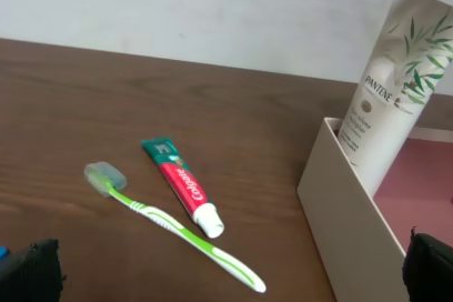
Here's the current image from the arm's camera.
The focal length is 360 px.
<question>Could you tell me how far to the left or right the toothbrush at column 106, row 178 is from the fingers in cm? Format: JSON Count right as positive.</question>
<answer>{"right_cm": -10.8}</answer>
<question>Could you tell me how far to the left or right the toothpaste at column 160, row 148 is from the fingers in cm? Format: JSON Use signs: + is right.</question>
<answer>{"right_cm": -6.8}</answer>
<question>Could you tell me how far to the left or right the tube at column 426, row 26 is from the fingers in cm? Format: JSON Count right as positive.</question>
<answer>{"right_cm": 13.3}</answer>
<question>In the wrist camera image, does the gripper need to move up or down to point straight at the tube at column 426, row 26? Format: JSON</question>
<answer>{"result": "up"}</answer>
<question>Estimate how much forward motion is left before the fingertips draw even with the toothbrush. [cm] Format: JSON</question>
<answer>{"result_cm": 20.0}</answer>
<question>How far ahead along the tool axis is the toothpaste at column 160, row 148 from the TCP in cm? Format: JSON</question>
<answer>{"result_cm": 25.7}</answer>
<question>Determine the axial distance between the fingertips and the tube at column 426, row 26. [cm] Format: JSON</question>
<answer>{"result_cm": 17.1}</answer>
